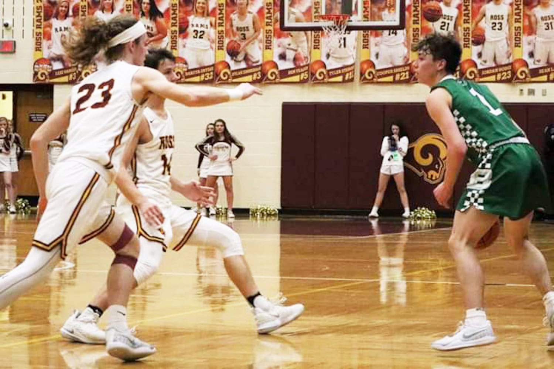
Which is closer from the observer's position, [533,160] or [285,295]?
[533,160]

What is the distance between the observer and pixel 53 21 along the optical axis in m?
24.0

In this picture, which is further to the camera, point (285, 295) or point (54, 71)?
point (54, 71)

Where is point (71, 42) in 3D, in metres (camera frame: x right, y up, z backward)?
(-1.04, 0.72, -5.47)

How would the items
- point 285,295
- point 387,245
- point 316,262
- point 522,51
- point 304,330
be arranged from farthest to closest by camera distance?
point 522,51 → point 387,245 → point 316,262 → point 285,295 → point 304,330

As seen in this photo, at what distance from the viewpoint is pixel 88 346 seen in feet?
19.7

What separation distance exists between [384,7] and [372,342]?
1414 centimetres

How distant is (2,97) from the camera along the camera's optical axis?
25.0 metres

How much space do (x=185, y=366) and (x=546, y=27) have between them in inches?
701

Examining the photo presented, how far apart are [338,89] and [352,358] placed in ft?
57.4

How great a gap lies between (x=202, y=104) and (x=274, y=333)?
1922 mm

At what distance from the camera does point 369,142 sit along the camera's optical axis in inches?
891

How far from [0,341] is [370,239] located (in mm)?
9705

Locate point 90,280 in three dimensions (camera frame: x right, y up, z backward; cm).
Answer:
(-164, -84, -949)

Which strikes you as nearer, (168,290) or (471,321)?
(471,321)

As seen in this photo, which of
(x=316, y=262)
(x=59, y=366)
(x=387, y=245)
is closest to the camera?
(x=59, y=366)

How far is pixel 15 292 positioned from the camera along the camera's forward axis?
496cm

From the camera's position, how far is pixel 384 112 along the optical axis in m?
22.4

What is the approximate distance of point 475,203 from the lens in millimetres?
5895

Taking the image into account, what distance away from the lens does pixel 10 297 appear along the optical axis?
4965 mm

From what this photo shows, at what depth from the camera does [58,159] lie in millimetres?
5414

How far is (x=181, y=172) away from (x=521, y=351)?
1829 centimetres

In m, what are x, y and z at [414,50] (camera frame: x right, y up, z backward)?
(0.78, 0.76, -6.10)
